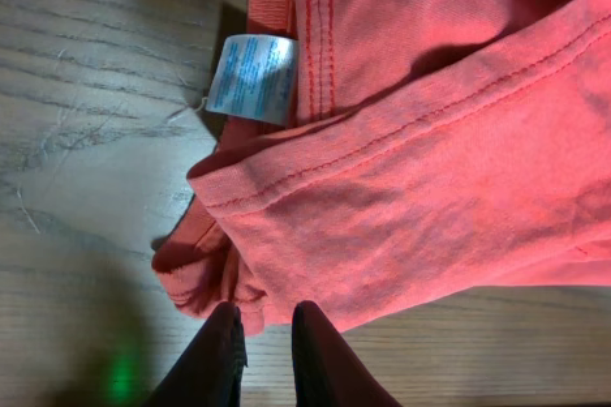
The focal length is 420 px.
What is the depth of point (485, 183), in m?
0.156
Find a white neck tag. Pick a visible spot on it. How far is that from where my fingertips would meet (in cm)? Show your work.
Where the fingertips would meet: pixel (262, 323), depth ≈ 9.5 cm
White neck tag: pixel (252, 78), depth ≈ 14.8 cm
Forward = object depth - fingertip depth = 14.8 - 9.5 = 5.3 cm
Right of the fingertips ≈ -0.4 cm
Down from the fingertips ≈ -6.6 cm
Total distance = √(forward² + right² + down²) = √(5.3² + (-0.4)² + (-6.6)²) = 8.5 cm
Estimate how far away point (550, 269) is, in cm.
22.3
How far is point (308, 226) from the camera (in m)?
0.143
